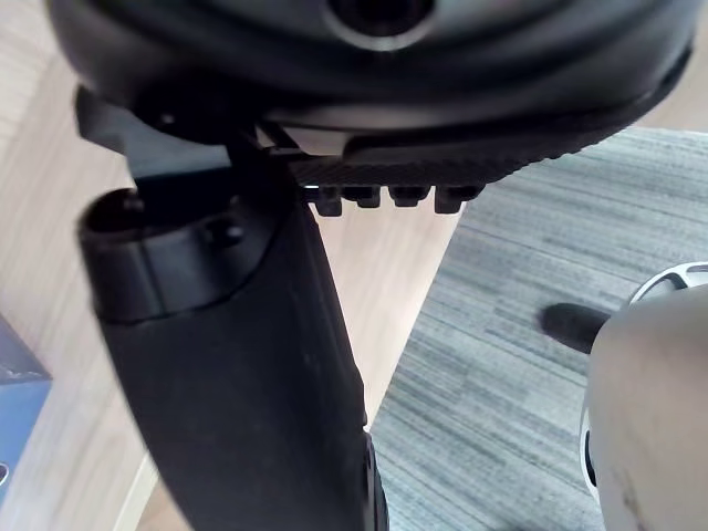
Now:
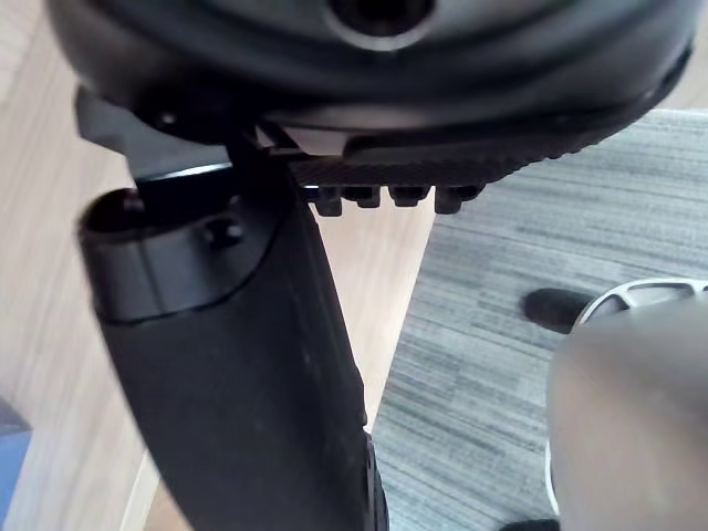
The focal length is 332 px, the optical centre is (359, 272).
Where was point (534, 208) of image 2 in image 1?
[565, 220]
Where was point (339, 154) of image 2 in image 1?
on the gripper
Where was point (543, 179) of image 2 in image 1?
[576, 192]
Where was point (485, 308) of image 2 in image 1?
[501, 315]
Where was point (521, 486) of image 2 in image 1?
[518, 497]
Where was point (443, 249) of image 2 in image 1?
[464, 251]
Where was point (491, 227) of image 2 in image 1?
[518, 235]
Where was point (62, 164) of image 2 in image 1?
hidden
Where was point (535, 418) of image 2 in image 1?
[541, 433]
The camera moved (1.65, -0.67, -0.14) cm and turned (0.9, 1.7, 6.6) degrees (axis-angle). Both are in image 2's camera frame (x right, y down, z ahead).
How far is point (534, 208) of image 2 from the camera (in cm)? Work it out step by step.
Same point in image 1: (565, 220)
Lens distortion: small
Without the rotation = (565, 220) rotated by (-0.9, -1.7, -6.6) degrees = (544, 204)
Shift in x = 544 - 534 = 10 px
Pixels from centre = 544 - 359 = 185 px
Depth = (focal length * move right - pixels from centre * move ahead) / shift = (332 * 1.65 - 185 * (-0.14)) / 10 = (547.8 - (-25.9)) / 10 = 573.7 / 10 = 57.4 cm
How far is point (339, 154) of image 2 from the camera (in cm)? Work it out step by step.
Same point in image 1: it moves with the camera, so can't triangulate
Depth by eye: about 5.8 cm
